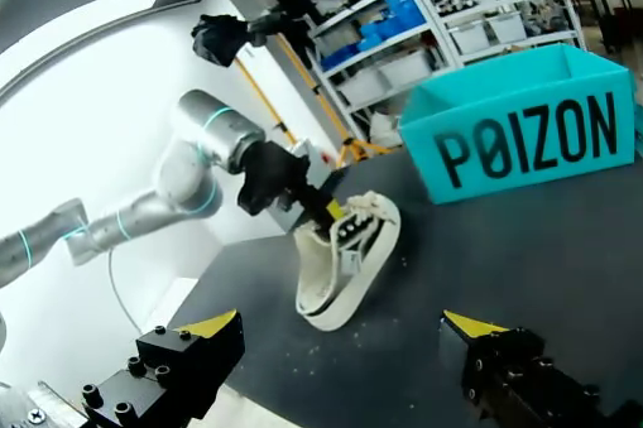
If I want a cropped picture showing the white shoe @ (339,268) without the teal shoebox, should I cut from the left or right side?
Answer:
Right
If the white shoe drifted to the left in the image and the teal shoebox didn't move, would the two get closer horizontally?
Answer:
No
